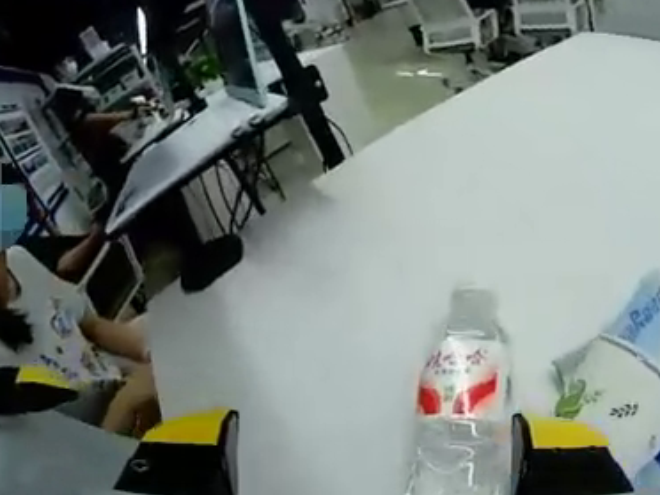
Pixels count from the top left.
Query: The monitor at (231, 9) is it farther from camera than the white paper cup at (623, 392)?
Result: yes
Query: Depth to the white tabletop at (620, 158), please. No need to be exact.
Result: 321 mm
Query: please estimate depth for the surface at (467, 471)
No need to be exact.
Result: 150 mm
Query: the depth at the surface at (643, 432)? No need to be exact.
Result: 98 mm
